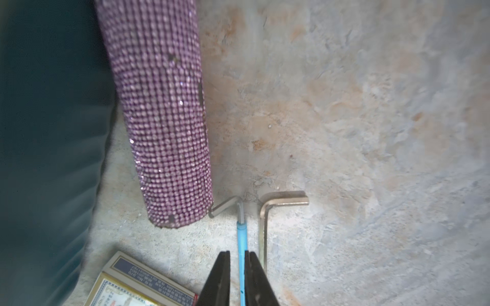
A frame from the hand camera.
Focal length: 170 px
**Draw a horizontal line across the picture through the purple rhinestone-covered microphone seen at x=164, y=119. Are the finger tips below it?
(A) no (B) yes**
(B)

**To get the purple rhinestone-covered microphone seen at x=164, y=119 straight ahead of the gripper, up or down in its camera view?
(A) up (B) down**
(A)

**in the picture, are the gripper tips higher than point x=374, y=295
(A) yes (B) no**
(A)

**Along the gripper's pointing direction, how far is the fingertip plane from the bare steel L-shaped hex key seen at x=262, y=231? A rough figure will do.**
1 inch.

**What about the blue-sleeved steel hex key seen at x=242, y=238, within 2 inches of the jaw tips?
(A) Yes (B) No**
(A)

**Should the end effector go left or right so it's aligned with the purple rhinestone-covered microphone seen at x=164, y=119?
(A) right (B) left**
(B)

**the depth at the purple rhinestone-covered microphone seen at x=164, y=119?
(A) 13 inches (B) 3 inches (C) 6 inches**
(B)

